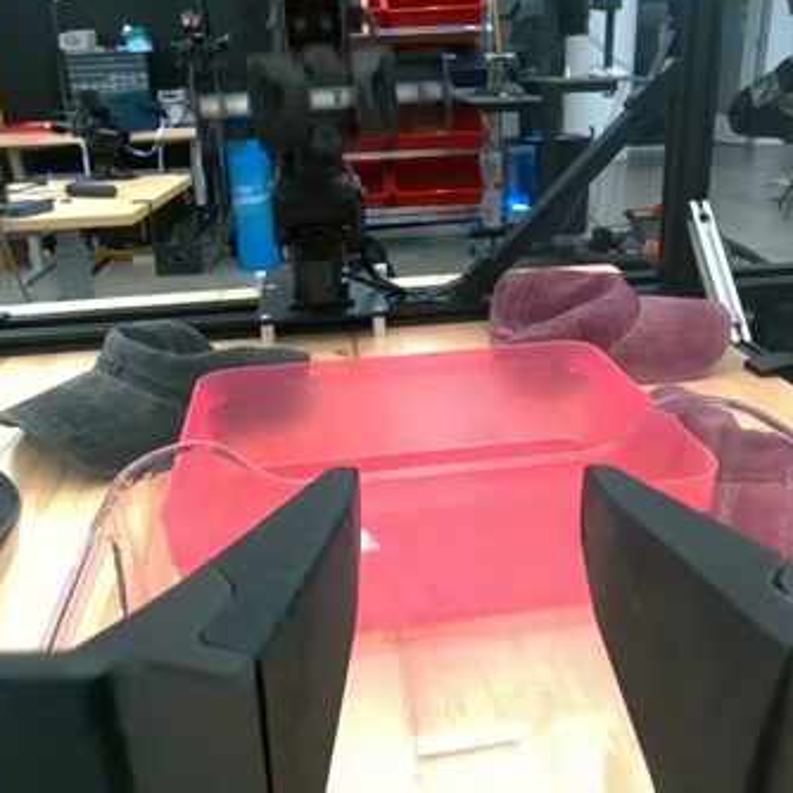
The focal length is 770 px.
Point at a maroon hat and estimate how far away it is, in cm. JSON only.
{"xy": [665, 333], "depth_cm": 62.3}
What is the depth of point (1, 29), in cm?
378.2
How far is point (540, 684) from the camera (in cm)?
32.6
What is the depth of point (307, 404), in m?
0.466
